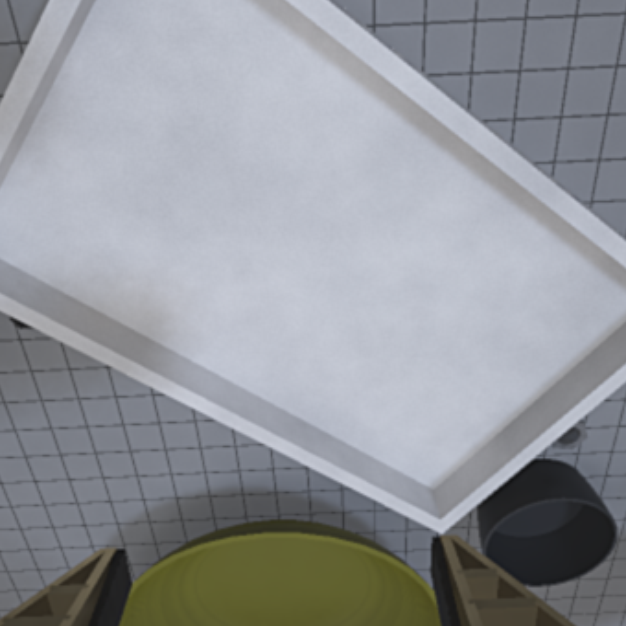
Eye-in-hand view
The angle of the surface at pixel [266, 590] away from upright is 90°.
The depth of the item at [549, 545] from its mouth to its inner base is 25 millimetres.
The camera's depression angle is 58°.
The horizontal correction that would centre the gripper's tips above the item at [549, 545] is 191 millimetres.
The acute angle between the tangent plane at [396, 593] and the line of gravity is 53°.
